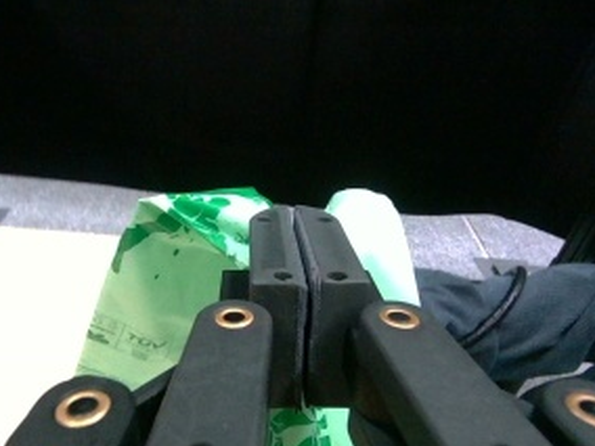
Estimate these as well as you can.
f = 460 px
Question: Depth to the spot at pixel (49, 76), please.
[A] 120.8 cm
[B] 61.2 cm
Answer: [A] 120.8 cm

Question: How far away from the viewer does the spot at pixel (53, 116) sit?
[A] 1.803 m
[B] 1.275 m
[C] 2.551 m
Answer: [B] 1.275 m

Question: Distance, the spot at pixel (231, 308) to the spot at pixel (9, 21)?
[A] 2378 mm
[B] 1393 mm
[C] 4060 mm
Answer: [B] 1393 mm

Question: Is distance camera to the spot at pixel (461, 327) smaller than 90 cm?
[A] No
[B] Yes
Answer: [B] Yes

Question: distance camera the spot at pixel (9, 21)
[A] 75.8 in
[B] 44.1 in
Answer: [B] 44.1 in

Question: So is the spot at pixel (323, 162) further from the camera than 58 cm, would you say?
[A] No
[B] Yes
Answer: [B] Yes

